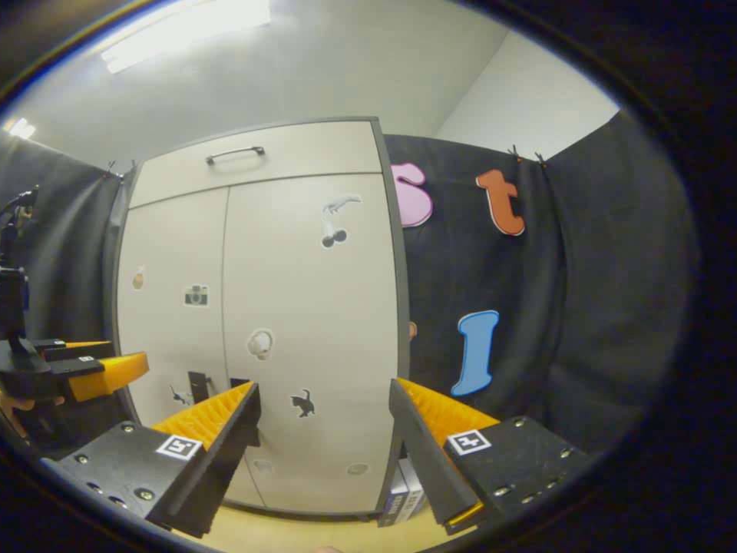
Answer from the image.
- Which one is more in the foreground, the surface at (x=266, y=160) or the surface at (x=517, y=299)?
= surface at (x=266, y=160)
- Which one is more in the foreground, the surface at (x=408, y=235) or the surface at (x=176, y=193)?
= surface at (x=176, y=193)
- Which one is more in the foreground, the surface at (x=363, y=382) or the surface at (x=464, y=410)?
= surface at (x=464, y=410)
- What's the camera depth reading for the surface at (x=348, y=345)? Answer in cm.
= 32.2
